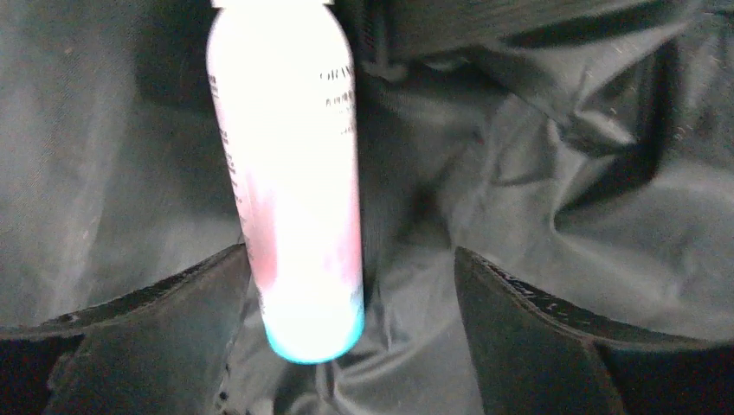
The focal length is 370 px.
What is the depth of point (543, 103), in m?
0.134
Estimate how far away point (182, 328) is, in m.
0.094
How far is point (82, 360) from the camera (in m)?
0.061
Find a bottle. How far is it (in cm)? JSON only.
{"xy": [279, 54], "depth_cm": 9.4}
